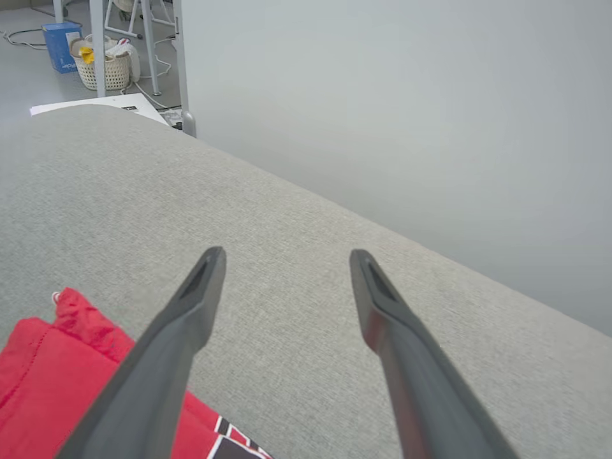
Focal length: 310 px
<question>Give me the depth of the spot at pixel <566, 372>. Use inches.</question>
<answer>12in</answer>
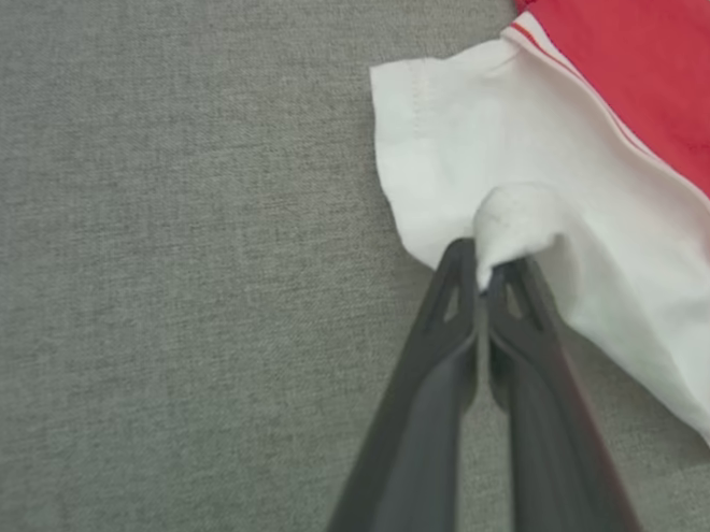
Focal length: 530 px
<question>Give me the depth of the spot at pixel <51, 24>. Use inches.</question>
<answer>7in</answer>
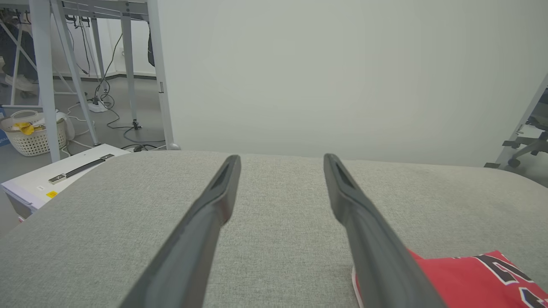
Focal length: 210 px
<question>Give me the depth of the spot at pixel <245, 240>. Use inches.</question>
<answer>10in</answer>
